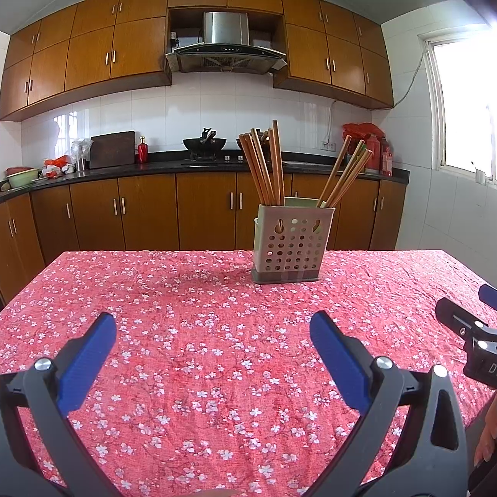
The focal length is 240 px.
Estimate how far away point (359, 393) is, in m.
0.06
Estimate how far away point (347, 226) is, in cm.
162.8
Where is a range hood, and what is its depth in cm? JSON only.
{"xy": [226, 51], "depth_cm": 118.8}
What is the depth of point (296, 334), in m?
0.29
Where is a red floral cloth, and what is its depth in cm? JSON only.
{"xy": [213, 388], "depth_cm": 22.0}
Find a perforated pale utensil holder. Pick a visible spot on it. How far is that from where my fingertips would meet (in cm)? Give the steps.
Where the fingertips would meet: pixel (213, 311), depth ≈ 13.1 cm
Perforated pale utensil holder: pixel (290, 242), depth ≈ 38.5 cm
Ahead = object depth - fingertip depth = 38.5 - 13.1 = 25.4 cm
Right of the fingertips ≈ 12.9 cm
Down from the fingertips ≈ -4.7 cm
Straight-line distance = √(ahead² + right² + down²) = √(25.4² + 12.9² + (-4.7)²) = 28.9 cm
